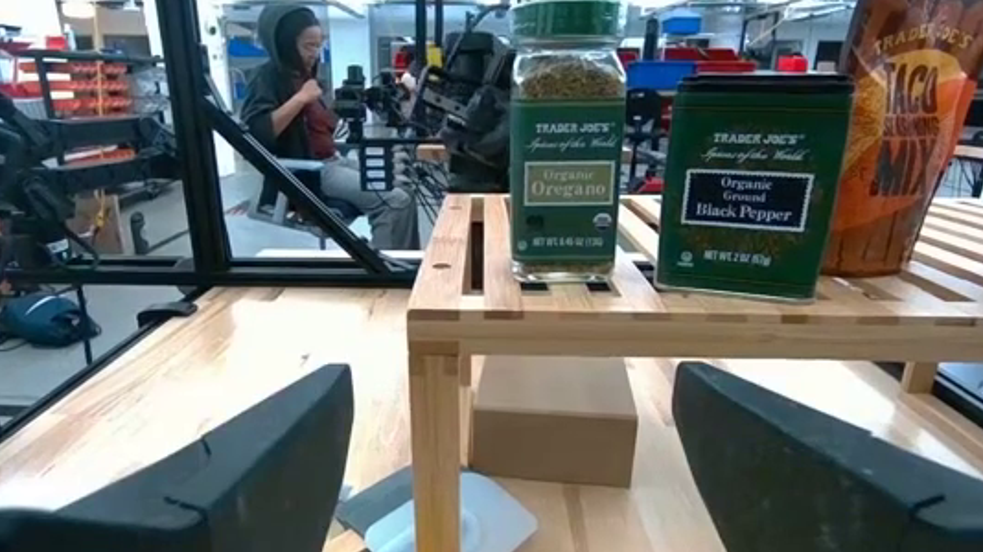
Q: Shifting my gaze from the jar seen at (567, 133) to the packet seen at (913, 116) in this shot, do my eyes move left or right?
A: right
Q: In a mirrored, selfie-style preview of this shot, which way from the packet seen at (913, 116) is the jar seen at (567, 133): left or right?
A: right
Q: Of the left or right border of the picture, which does the tin seen at (753, 177) sit away from?
A: left
